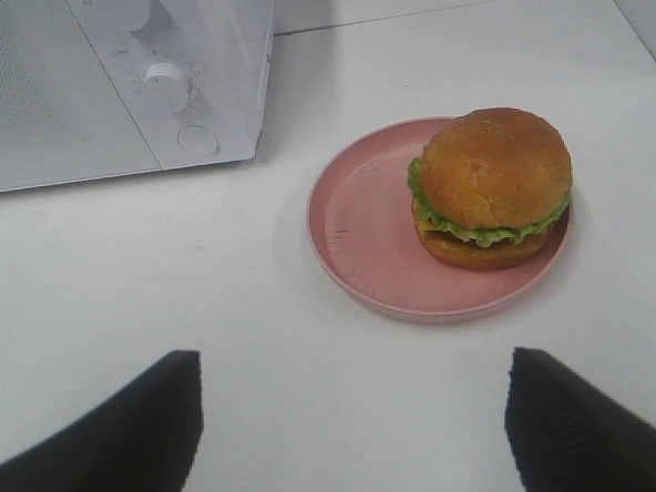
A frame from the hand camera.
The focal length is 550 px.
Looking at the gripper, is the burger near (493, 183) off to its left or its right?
Right
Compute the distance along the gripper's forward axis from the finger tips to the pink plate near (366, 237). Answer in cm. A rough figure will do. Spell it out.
Thirty-three centimetres
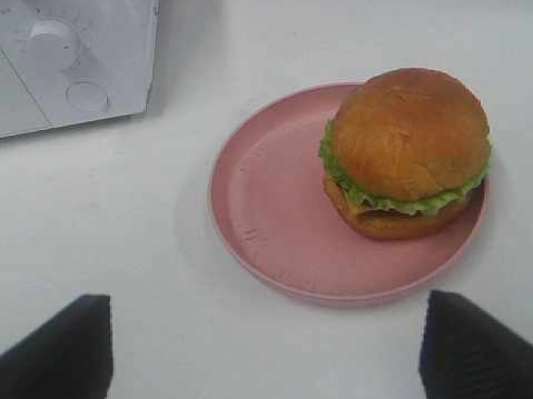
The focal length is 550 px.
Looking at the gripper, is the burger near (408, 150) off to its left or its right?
Right
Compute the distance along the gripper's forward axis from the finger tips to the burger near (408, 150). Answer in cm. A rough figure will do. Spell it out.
Twenty-three centimetres
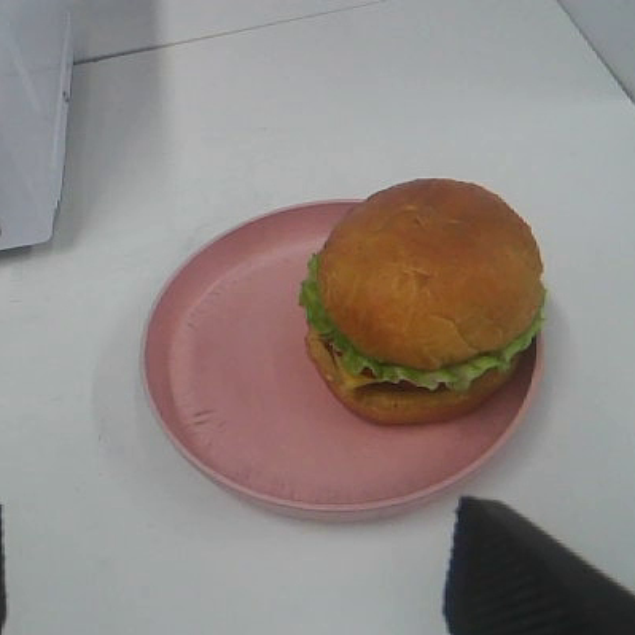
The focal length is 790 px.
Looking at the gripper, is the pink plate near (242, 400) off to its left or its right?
Right
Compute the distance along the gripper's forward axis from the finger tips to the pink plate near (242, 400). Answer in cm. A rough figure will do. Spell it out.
Twenty-nine centimetres
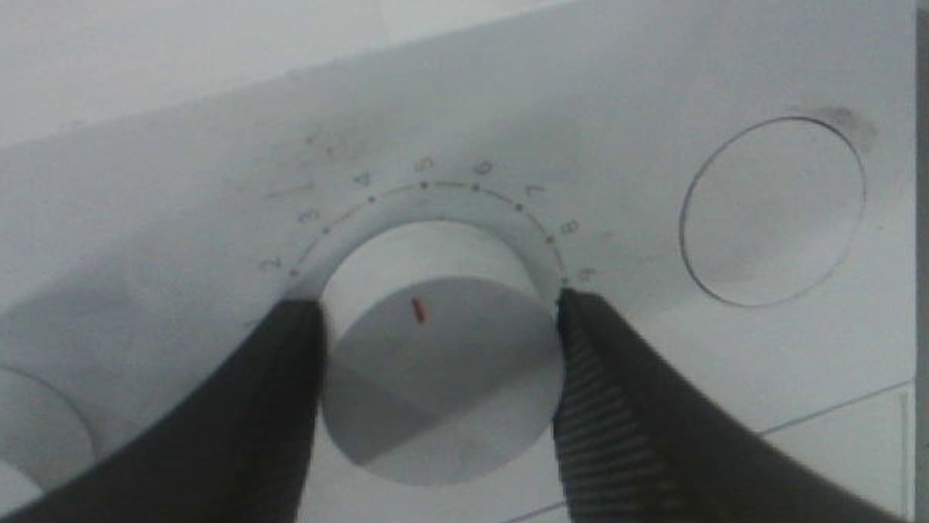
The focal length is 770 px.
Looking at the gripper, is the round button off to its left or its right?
Right
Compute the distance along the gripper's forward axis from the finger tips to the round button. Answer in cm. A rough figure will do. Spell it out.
Two centimetres
